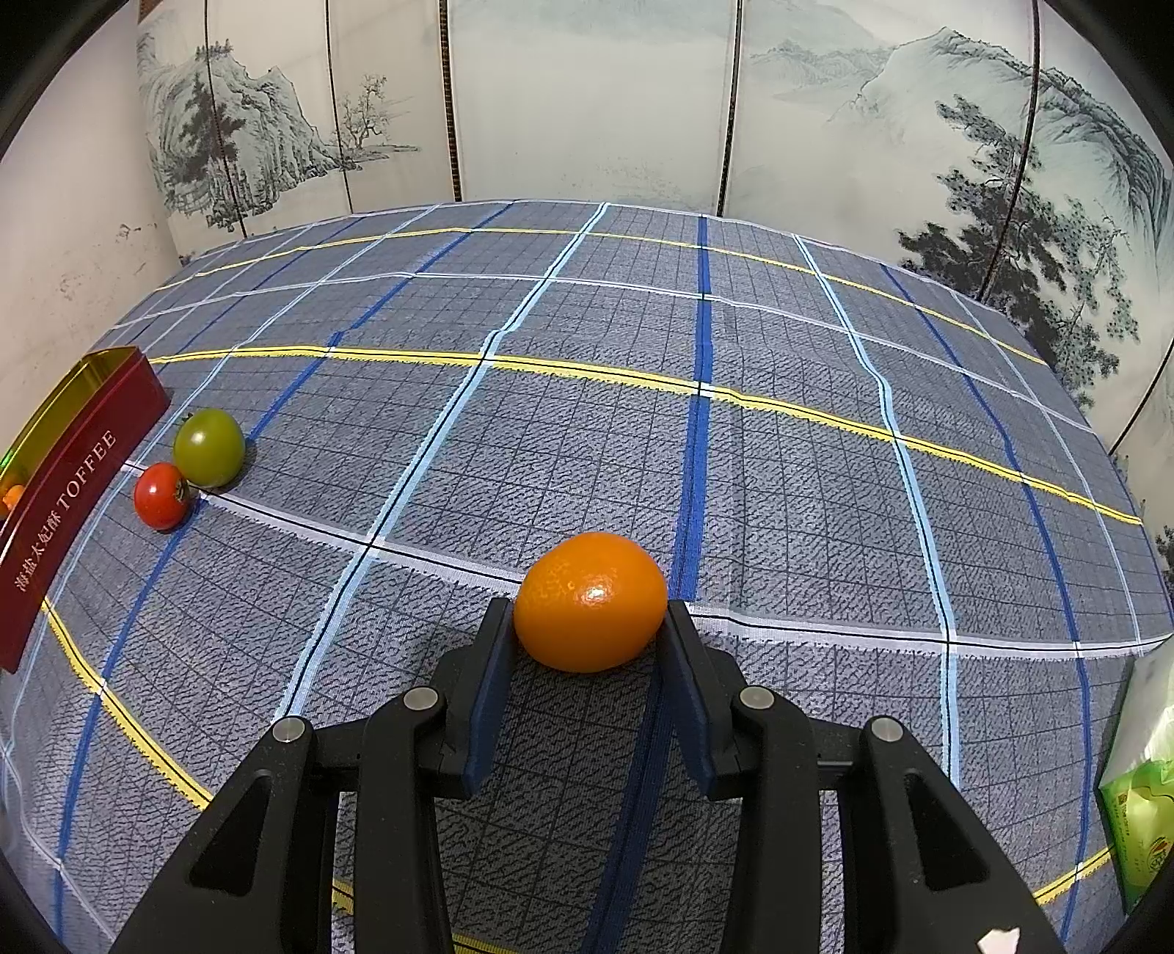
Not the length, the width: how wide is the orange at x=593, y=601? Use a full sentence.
The real-world width of the orange at x=593, y=601 is close to 3.7 cm.
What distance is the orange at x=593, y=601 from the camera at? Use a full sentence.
The orange at x=593, y=601 has a depth from the camera of 9.9 cm.
